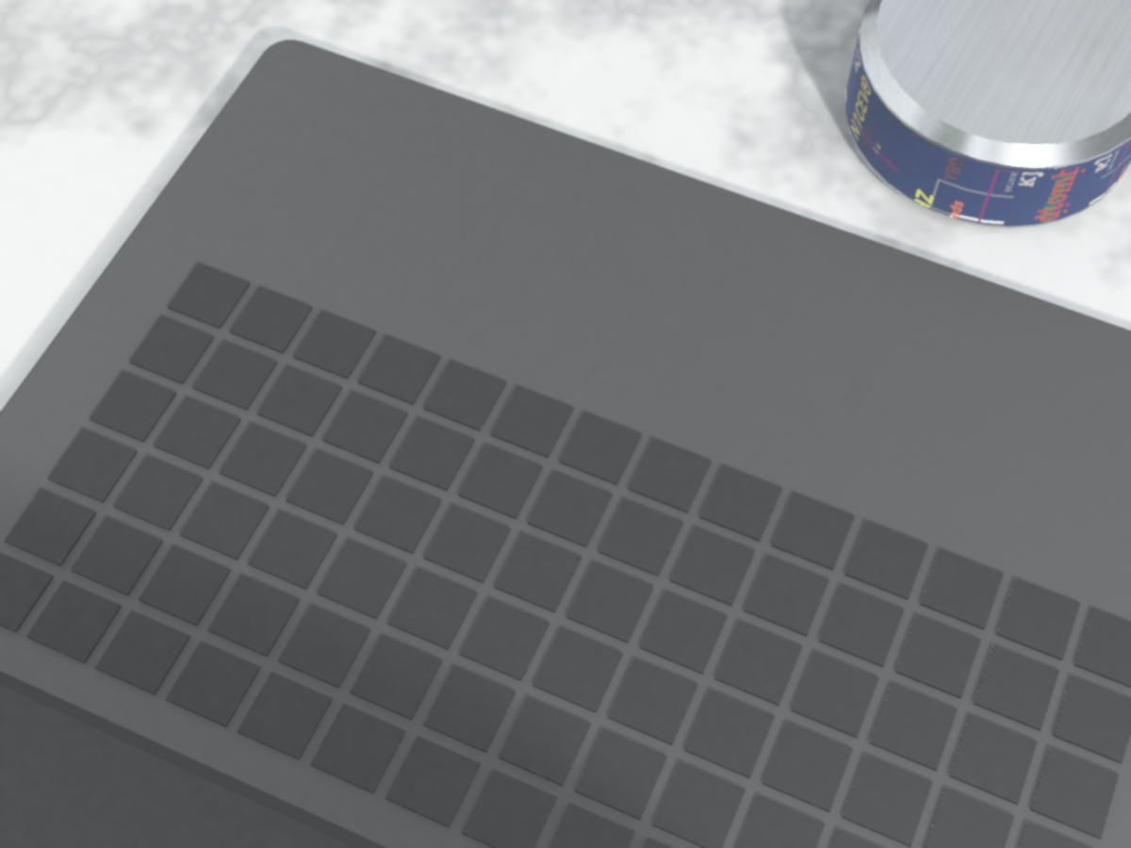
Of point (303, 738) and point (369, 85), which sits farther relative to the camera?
point (369, 85)

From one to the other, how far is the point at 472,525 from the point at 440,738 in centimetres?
5.4

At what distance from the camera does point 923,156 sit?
445 millimetres

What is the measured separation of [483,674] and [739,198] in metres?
0.157

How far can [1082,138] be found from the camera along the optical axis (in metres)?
0.433

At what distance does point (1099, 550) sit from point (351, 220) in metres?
0.215

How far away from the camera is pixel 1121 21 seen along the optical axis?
0.456 m

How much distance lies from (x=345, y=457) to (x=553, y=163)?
0.109 m

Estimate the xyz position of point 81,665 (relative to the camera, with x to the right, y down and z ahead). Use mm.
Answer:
(-113, 57, 379)

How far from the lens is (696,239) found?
0.444 meters

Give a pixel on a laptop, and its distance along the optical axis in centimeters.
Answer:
[550, 513], 39.9 centimeters

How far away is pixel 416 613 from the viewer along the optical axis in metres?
0.385

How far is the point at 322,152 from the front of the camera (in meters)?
0.459

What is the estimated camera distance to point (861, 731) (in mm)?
372

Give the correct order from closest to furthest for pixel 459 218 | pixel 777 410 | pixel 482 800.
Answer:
pixel 482 800 → pixel 777 410 → pixel 459 218

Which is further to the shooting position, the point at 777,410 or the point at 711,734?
the point at 777,410

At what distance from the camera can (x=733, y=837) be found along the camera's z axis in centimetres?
36.0

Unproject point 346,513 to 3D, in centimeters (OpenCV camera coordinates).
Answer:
(-5.4, 2.2, 39.9)
